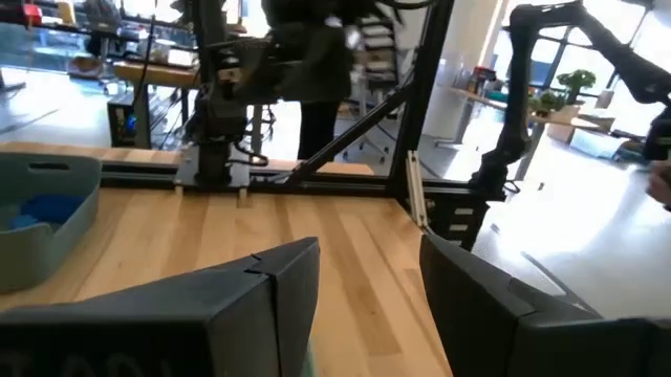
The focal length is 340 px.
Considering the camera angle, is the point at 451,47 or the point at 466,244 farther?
the point at 451,47

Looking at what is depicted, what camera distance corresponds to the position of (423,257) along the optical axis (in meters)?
0.101

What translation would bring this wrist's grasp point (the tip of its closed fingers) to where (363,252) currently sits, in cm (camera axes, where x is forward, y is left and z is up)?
(40.9, -2.7, -7.4)

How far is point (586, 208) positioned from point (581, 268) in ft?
4.452

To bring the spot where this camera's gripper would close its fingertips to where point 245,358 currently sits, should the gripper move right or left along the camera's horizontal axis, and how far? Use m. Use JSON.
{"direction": "left", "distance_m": 0.023}

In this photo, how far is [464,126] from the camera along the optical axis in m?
4.116

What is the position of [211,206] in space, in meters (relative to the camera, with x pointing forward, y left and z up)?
(0.569, 0.215, -0.025)

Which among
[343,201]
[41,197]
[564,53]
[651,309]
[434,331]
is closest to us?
[434,331]

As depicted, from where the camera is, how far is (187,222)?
0.516 m

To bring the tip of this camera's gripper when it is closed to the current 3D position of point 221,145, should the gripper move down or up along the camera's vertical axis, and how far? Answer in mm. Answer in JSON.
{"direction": "up", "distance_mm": 101}

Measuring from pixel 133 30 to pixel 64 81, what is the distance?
1.011 m

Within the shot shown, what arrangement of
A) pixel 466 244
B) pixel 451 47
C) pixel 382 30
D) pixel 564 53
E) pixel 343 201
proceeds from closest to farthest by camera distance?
pixel 382 30 → pixel 343 201 → pixel 466 244 → pixel 451 47 → pixel 564 53

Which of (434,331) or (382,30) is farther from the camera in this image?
(434,331)

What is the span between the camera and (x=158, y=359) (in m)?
0.036

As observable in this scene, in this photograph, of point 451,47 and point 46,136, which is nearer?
point 46,136

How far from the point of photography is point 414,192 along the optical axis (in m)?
0.660

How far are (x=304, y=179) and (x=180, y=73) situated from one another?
1.321m

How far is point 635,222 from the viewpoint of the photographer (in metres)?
3.264

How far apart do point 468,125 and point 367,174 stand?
3708 mm

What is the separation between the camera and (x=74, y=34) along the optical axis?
3.180 metres

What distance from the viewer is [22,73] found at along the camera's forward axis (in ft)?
11.179

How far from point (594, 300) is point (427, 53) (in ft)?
7.137

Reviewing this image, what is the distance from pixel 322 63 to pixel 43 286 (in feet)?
1.241

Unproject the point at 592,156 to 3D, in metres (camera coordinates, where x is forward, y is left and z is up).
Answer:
(5.166, -3.904, 0.542)

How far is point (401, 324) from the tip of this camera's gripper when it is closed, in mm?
323

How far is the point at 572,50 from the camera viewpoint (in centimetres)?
417.7

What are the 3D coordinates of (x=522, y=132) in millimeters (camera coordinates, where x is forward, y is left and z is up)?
(698, -380, 123)
